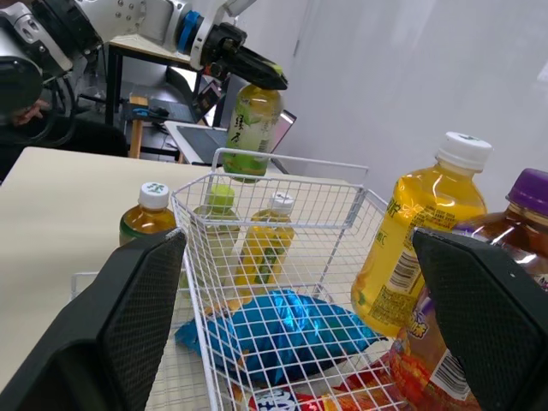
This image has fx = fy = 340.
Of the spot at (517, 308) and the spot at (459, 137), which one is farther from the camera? spot at (459, 137)
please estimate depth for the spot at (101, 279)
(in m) 0.066
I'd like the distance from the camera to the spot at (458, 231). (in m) 0.185
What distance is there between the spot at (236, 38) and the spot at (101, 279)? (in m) 0.364
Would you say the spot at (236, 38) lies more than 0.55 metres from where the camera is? nope
